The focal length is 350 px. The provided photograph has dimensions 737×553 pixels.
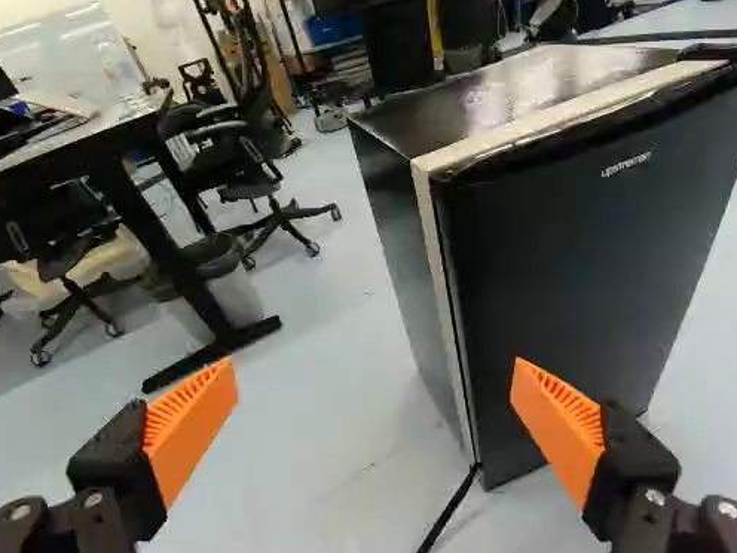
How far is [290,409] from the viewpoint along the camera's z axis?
1168 mm

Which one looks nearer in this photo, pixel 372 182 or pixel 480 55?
pixel 372 182

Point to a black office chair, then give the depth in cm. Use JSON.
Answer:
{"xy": [236, 152], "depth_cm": 165.1}

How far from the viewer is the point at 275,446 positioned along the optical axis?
42.30 inches

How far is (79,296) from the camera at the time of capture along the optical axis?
1862 millimetres

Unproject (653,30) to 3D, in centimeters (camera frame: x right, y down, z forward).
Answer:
(300.1, -259.5, 365.7)

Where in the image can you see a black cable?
[425,549]

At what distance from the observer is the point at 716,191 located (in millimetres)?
498

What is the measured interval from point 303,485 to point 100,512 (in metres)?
1.00

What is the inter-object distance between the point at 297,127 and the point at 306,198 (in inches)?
89.97

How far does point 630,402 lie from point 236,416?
3.765 ft

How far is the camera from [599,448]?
114 mm

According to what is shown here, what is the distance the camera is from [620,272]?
1.731 feet

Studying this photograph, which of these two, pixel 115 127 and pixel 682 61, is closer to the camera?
pixel 682 61

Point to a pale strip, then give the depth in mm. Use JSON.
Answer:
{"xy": [434, 246], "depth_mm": 471}

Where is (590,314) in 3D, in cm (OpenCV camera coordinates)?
(35.8, 6.2, 55.9)

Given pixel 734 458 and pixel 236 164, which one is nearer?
pixel 734 458

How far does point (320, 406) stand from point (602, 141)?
1.03 m

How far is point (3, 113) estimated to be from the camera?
1562 mm

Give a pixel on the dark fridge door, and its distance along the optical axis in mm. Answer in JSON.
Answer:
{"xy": [595, 243], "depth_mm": 476}

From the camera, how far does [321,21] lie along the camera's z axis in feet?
14.01
